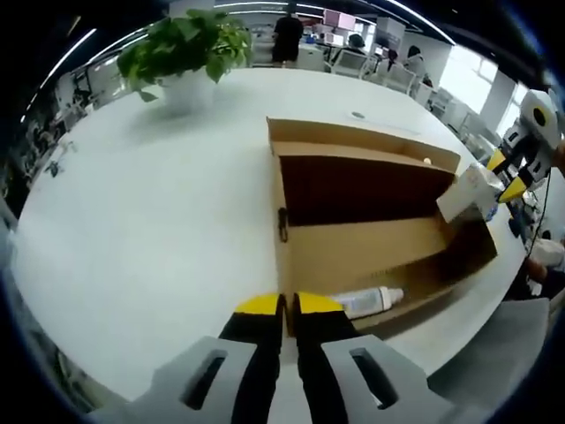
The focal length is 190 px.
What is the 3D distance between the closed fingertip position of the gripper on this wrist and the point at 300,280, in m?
0.062

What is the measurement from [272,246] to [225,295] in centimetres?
7.9

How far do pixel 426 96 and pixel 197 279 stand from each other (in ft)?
15.642

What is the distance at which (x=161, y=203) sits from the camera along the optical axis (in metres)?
0.232

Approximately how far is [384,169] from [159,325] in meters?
0.313

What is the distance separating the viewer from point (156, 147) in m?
0.310

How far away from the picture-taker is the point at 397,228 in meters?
0.231

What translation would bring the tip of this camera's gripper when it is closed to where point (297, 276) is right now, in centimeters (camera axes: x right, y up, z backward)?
(1.0, -1.7, -6.1)

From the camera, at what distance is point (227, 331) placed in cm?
6.7

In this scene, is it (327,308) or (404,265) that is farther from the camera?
(404,265)

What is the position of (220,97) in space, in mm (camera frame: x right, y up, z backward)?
(-214, 348, -472)

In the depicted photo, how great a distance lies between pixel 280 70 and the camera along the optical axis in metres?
0.743

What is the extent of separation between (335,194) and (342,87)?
2.324ft

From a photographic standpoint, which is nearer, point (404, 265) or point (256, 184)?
point (404, 265)

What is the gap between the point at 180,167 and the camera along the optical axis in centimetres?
27.9

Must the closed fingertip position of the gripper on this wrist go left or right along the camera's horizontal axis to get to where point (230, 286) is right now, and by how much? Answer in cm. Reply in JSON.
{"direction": "left", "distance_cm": 6.0}

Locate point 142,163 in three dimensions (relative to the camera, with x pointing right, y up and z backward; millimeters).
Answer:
(-295, 93, -280)

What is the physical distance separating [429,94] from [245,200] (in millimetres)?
4702

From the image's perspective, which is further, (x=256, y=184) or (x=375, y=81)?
(x=375, y=81)

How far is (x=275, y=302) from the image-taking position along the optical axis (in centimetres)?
9.5

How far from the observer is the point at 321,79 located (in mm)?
685

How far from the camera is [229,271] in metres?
0.192

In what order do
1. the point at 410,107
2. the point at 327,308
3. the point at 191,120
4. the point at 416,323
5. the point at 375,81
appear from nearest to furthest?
the point at 327,308 < the point at 416,323 < the point at 191,120 < the point at 410,107 < the point at 375,81

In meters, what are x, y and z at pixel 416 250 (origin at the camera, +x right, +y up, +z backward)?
(0.176, -0.055, -0.212)

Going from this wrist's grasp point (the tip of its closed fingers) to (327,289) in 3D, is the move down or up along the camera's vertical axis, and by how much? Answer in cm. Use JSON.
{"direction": "down", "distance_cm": 3.0}

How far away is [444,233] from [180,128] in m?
0.585

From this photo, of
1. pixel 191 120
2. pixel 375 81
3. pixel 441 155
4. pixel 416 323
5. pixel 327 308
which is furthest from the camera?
pixel 375 81
